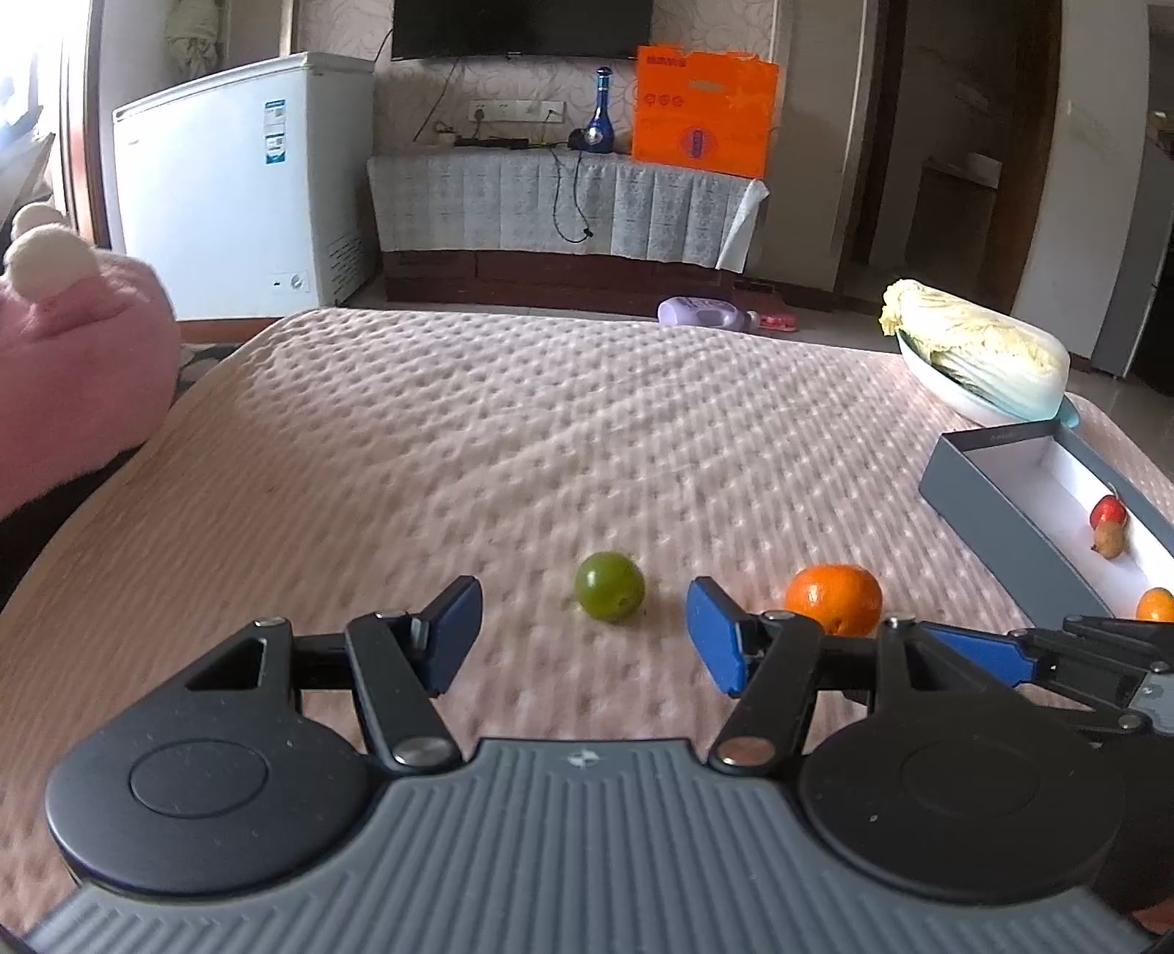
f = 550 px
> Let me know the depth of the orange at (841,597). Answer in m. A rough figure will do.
~0.19 m
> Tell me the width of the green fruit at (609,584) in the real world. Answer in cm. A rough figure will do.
~3 cm
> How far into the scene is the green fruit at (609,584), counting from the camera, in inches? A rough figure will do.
~8 in
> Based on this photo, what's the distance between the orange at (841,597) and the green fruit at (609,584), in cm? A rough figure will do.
~9 cm
